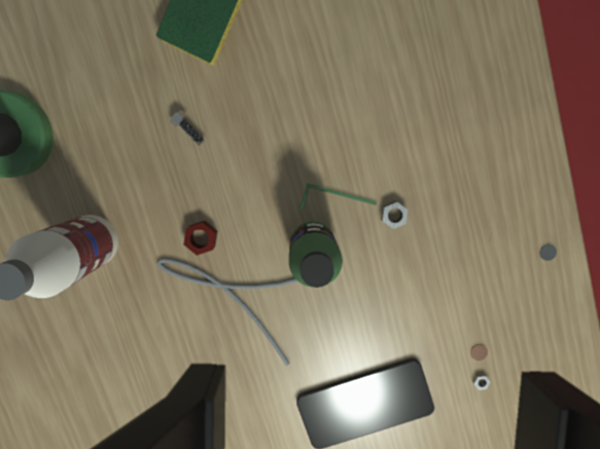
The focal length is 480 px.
Looking through the camera, the bottle near [314, 255] is about 420 millimetres away.
In this image, the depth of the hex key near [333, 192] is roughly 521 millimetres.
The direct distance between the surface at [115, 38] and the sponge near [202, 14] works out to 99 millimetres.
The sponge near [202, 14] appears at a camera distance of 470 millimetres.
The depth of the nut near [399, 220] is 521 millimetres.
In the real scene, the nut near [399, 220] and the hex key near [333, 192] are separated by 78 millimetres, point to point.
